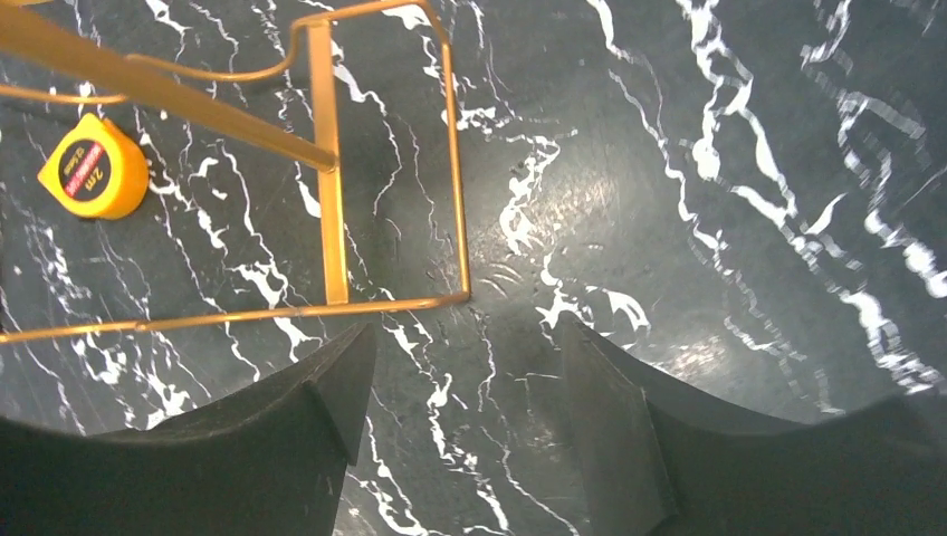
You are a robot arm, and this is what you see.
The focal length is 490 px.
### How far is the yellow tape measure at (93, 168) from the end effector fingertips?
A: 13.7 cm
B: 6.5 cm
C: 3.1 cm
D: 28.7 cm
D

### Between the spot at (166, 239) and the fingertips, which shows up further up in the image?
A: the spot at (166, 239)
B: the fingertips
A

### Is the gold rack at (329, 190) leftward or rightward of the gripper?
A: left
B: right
A

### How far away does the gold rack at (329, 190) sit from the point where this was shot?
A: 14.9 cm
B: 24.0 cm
B

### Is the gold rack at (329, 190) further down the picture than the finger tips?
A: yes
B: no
B

